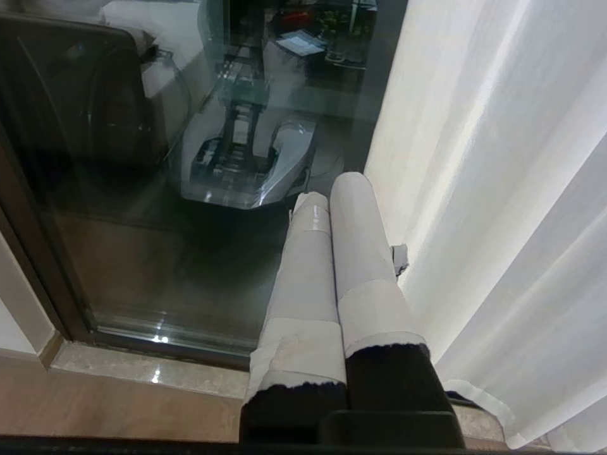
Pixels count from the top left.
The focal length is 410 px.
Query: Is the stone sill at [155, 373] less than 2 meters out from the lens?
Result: yep
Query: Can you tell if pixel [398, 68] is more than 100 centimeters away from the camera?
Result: nope
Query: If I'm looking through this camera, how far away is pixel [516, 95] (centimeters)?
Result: 50.3 centimeters
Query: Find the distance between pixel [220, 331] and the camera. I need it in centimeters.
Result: 107.4 centimeters
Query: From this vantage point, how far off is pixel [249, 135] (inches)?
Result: 26.1 inches
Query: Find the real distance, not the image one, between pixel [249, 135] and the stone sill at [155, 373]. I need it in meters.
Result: 0.771 meters
